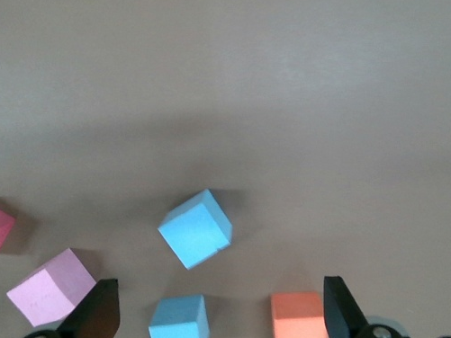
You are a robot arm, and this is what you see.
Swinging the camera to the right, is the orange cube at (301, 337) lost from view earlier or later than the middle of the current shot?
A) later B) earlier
A

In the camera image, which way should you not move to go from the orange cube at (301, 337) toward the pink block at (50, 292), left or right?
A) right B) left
A

